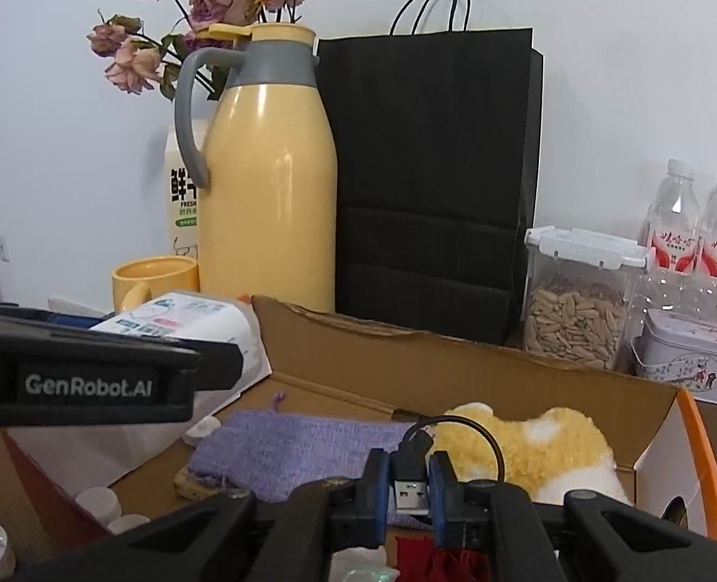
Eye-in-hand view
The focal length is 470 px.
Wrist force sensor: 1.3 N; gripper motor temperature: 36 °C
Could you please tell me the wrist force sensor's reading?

1.3 N

Depth reading at the yellow plush toy at (539, 444)?

20.8 centimetres.

between the spot at (182, 319) and the purple knitted pouch at (295, 444) which is further from camera

The purple knitted pouch.

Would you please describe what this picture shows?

A gripper holds a small USB connector over an open cardboard box containing a purple cloth item, a yellow and white plush toy and some white lids, with a yellow jug, a black bag, flowers, a container of seeds and plastic bottles behind it.

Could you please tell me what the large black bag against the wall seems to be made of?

It seems to be made of stiff paper.

Say the depth of pixel (529, 508).

7.7 centimetres.

Please tell me the depth of pixel (677, 50) as seen from the camera.

39.1 centimetres.

